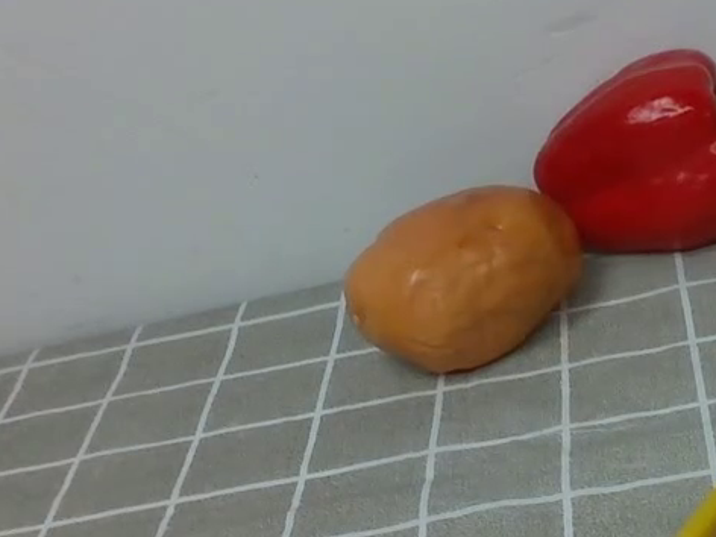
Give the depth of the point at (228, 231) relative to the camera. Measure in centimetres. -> 60.3 cm.
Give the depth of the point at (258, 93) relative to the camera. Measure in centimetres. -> 57.2 cm.
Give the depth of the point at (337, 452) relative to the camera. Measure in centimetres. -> 48.4 cm.
